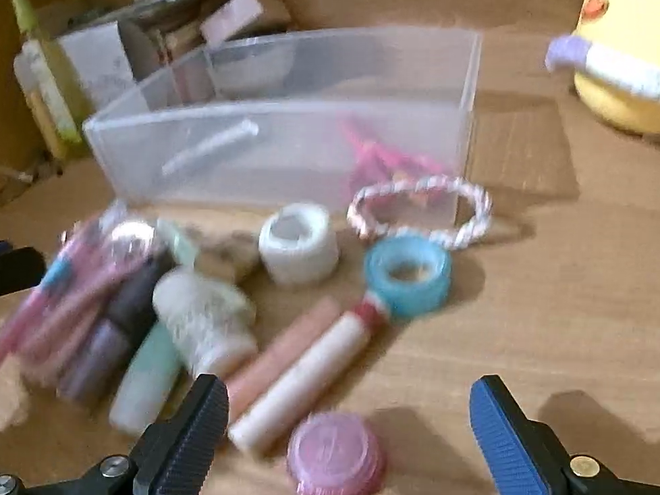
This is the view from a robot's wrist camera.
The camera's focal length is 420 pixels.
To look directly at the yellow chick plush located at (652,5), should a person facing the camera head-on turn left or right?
Left.

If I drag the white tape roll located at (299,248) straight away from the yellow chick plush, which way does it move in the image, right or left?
Left.

